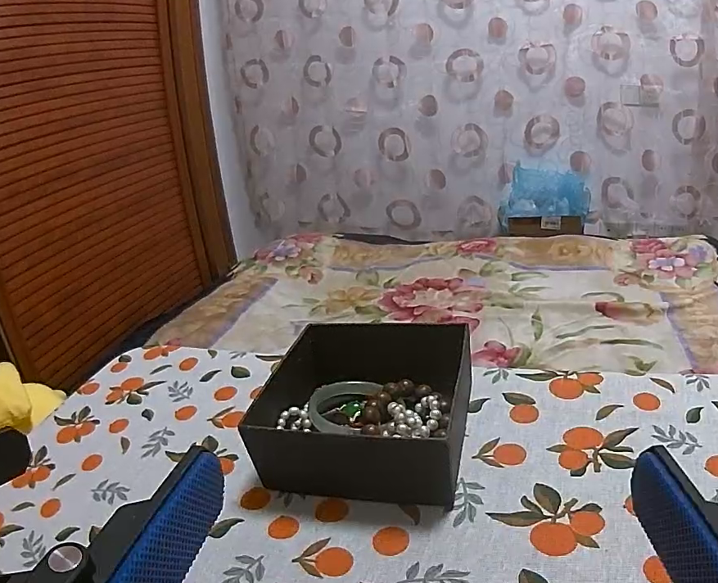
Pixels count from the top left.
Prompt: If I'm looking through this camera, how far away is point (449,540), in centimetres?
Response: 25.4 centimetres.

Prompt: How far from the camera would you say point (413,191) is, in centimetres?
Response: 219.8 centimetres.

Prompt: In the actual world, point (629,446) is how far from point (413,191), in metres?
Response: 1.988 metres.

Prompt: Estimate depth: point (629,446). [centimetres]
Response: 28.8 centimetres.

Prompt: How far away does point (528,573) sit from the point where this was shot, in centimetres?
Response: 22.3 centimetres.

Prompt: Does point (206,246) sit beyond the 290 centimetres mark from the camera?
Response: No.

